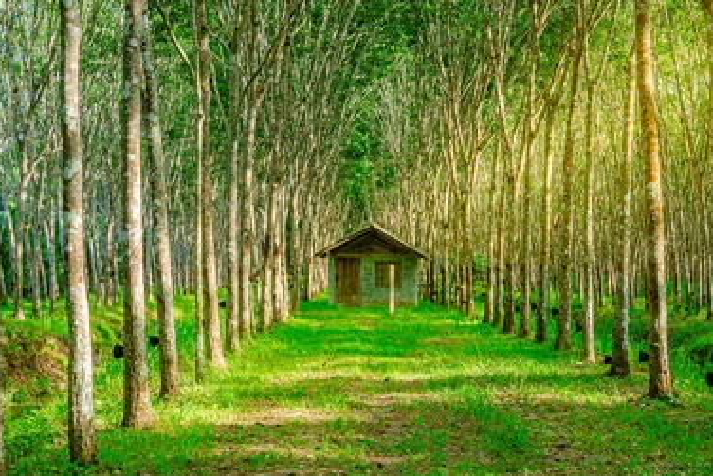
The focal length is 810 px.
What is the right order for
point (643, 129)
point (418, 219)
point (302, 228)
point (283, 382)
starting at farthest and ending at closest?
1. point (418, 219)
2. point (302, 228)
3. point (283, 382)
4. point (643, 129)

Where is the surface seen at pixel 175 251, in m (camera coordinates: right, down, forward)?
(-13.18, 0.98, 58.75)

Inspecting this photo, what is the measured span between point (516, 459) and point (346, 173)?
2499 inches

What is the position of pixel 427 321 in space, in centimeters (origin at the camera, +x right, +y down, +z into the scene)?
(293, 344, 3331)

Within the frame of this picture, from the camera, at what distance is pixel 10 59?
23737 mm

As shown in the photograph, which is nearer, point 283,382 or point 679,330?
point 283,382

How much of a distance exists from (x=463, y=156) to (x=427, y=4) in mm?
6002

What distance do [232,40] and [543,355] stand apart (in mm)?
10883

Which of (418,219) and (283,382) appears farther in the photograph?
(418,219)

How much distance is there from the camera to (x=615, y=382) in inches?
614

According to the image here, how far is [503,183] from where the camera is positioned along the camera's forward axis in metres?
29.5

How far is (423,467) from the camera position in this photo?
9516 millimetres

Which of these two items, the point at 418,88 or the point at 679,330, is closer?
the point at 679,330

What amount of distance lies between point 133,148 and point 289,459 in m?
4.68

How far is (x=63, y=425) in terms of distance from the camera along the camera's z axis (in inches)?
474

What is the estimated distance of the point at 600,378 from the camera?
52.9 feet

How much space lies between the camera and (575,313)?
37.1m

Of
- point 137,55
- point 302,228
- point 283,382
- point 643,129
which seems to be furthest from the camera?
point 302,228

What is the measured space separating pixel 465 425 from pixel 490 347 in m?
10.2

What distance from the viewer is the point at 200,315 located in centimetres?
1654

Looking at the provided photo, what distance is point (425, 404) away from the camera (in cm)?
1381

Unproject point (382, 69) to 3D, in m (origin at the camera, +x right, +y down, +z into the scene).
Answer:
(1.27, -8.41, 40.61)

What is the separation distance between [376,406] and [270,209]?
1484 cm
